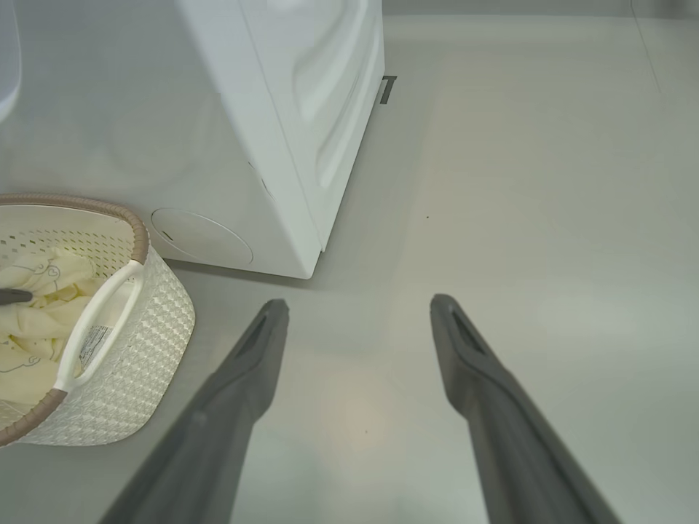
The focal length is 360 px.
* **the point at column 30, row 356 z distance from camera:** 38.2 cm
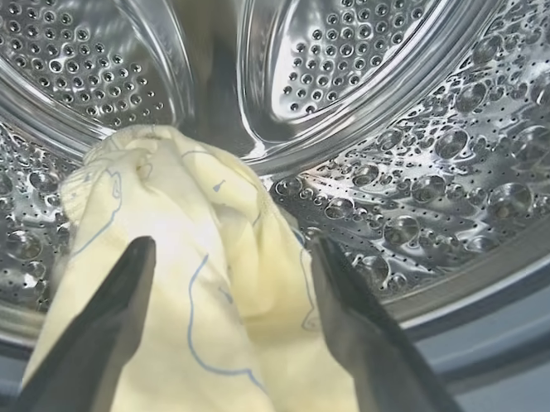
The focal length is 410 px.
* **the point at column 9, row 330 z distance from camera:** 17.0 cm
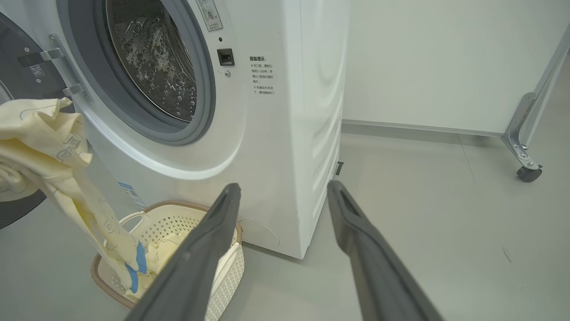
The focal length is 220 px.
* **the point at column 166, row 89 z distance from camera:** 59.1 cm
